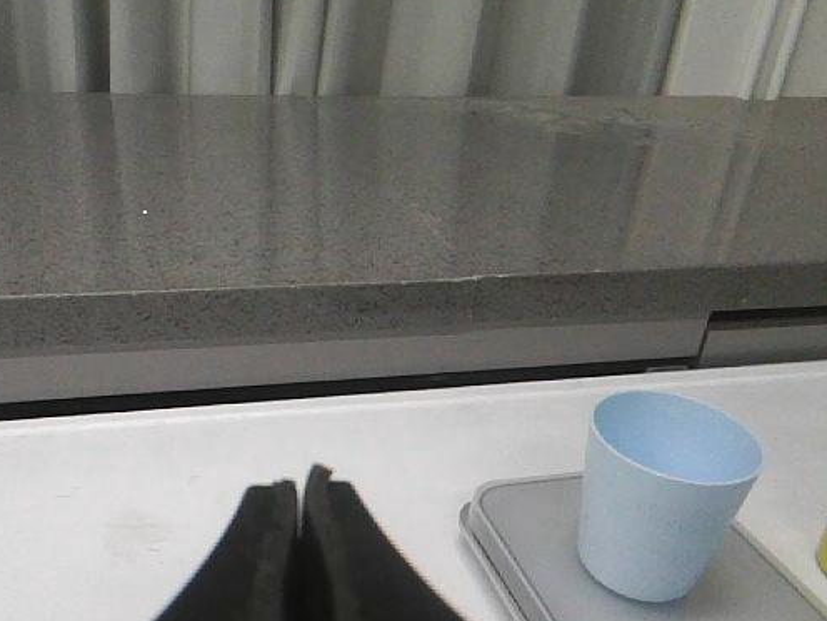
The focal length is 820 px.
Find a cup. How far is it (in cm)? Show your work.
Location: (666, 535)
Edge pixels: (605, 584), (697, 400)
Span in the image = √((697 - 605)² + (584 - 400)²) = 206 px
True span ≈ 10.0 cm
Depth = focal length · true span / span in the image = 820 · 10.0 / 206 = 39.8 cm
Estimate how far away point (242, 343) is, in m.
0.59
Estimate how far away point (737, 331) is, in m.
0.68
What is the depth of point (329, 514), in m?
0.11
